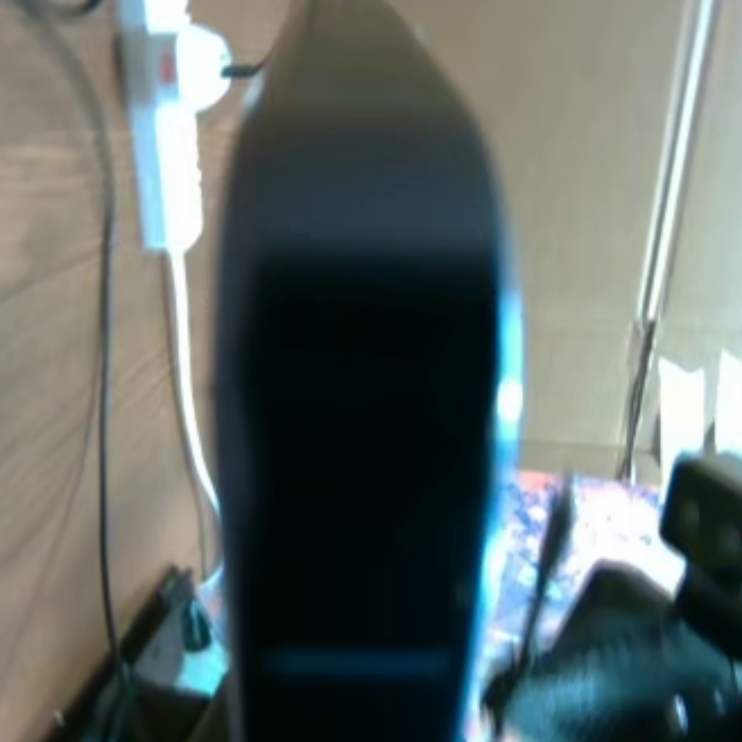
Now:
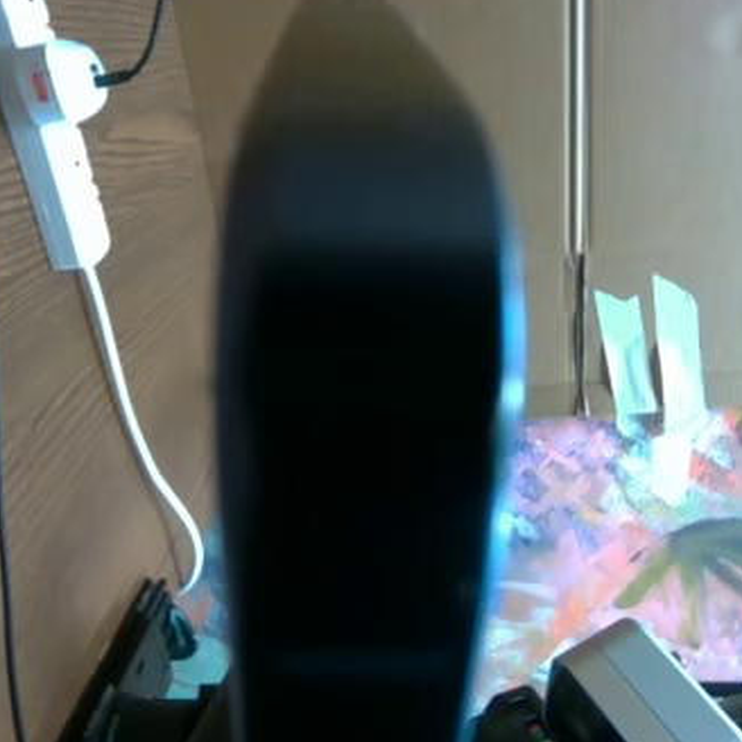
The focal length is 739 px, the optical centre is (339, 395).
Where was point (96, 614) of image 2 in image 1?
[123, 591]
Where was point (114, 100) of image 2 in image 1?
[231, 94]
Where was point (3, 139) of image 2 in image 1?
[122, 112]
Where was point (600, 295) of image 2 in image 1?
[665, 363]
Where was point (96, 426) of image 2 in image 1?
[155, 405]
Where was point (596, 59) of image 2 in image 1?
[700, 130]
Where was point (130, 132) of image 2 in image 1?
[234, 128]
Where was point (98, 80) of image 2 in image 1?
[224, 70]
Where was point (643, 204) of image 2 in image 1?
[724, 280]
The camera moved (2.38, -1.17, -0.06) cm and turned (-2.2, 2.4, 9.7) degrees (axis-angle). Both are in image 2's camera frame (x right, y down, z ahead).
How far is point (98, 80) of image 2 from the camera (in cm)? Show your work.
Same point in image 1: (224, 70)
Lens distortion: small
Without the rotation = (224, 70) rotated by (2.2, -2.4, -9.7) degrees = (133, 60)
Parallax in x = 133 - 98 = 35 px
Pixels from centre = 133 - 339 = -206 px
Depth = (focal length * move right - pixels from centre * move ahead) / parallax = (739 * 2.38 - (-206) * (-0.06)) / 35 = (1758.82 - 12.36) / 35 = 1746.46 / 35 = 49.9 cm
